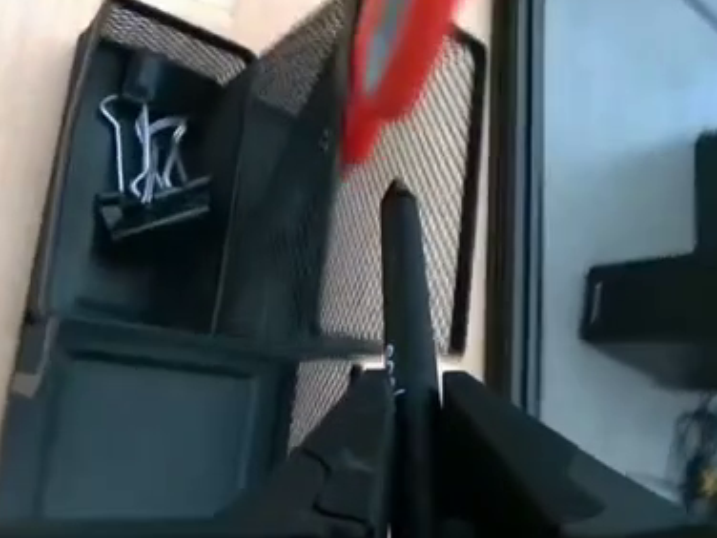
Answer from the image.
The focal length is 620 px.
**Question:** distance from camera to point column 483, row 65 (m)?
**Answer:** About 0.201 m.

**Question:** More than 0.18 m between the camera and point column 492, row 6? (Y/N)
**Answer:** Y.

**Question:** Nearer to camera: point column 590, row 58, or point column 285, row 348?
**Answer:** Point column 285, row 348.

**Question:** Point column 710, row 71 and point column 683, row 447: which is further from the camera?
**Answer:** Point column 710, row 71.

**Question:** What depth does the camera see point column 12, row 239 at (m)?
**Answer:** About 0.205 m.

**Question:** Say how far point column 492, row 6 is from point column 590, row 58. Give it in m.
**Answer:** About 1.744 m.

